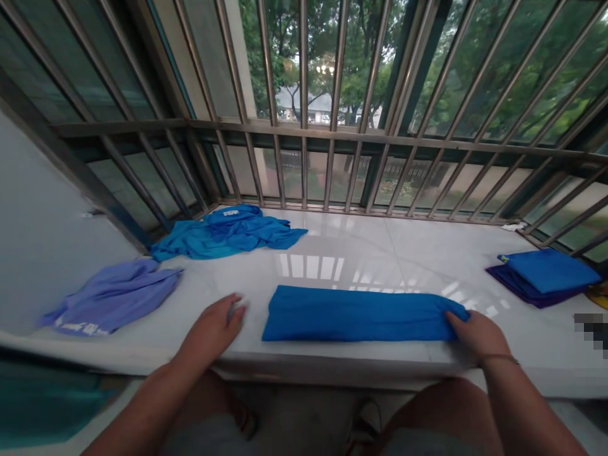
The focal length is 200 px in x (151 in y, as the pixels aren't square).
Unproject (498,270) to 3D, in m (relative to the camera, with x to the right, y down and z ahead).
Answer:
(0.639, 0.188, 0.558)

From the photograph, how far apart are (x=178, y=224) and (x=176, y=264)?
217mm

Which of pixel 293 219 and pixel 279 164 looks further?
pixel 293 219

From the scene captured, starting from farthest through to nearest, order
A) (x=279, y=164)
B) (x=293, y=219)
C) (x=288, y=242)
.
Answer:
(x=293, y=219) > (x=279, y=164) > (x=288, y=242)

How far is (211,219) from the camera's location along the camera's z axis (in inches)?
28.82

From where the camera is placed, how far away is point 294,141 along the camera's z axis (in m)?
0.745

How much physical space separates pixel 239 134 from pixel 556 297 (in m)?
1.258

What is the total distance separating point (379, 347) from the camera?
41.1 centimetres

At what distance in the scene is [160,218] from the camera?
0.744 m

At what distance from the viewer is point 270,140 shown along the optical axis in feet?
2.375

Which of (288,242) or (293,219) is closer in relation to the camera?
(288,242)

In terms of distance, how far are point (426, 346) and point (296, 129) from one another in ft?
2.879

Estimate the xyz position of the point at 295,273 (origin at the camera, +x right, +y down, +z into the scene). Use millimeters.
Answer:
(-50, 433, 1483)

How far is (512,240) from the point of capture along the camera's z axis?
2.568 feet

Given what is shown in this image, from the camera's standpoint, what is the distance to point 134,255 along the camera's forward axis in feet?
2.330

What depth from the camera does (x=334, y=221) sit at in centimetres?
99.9

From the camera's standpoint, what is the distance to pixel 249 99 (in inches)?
72.52

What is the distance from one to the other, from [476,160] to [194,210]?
1.180 metres

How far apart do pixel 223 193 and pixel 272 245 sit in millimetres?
538

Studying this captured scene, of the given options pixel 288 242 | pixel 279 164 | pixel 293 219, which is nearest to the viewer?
pixel 288 242

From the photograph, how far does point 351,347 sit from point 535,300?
530 millimetres

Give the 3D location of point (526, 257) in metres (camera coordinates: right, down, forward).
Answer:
(0.729, 0.132, 0.539)
